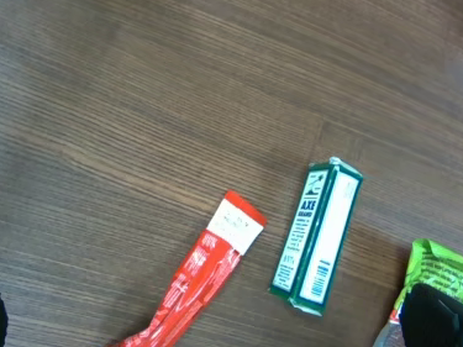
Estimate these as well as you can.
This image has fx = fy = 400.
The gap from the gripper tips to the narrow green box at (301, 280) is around 17 centimetres.
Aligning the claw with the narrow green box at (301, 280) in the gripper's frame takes 6 centimetres to the right and 10 centimetres down.
